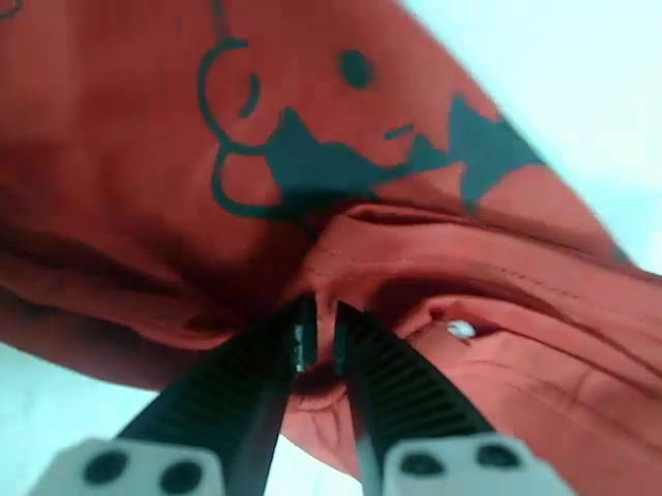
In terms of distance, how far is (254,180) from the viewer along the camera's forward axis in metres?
0.13

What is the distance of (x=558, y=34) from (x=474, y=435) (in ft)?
0.34

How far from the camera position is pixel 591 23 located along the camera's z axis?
0.12 meters

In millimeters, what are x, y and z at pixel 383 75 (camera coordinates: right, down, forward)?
(11, -46, 126)

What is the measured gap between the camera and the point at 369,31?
122 mm

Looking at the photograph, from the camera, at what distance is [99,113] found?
0.405 ft

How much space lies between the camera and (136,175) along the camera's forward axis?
129mm

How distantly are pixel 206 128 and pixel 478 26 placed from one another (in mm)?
77

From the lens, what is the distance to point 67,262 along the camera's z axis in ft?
0.43

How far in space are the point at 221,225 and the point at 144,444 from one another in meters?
0.07

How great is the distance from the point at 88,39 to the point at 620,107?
14.2 cm

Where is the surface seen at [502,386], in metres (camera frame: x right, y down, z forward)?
(0.050, 0.043, 0.146)

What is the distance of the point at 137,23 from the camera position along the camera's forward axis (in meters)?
0.12

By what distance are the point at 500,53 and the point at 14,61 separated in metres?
0.12

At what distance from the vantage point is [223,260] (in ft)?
0.45

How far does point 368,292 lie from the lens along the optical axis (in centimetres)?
13.9

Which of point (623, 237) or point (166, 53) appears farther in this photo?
point (623, 237)

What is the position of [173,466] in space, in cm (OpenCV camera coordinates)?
(-2.6, 3.3, 7.2)

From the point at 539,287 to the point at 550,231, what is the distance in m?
0.02
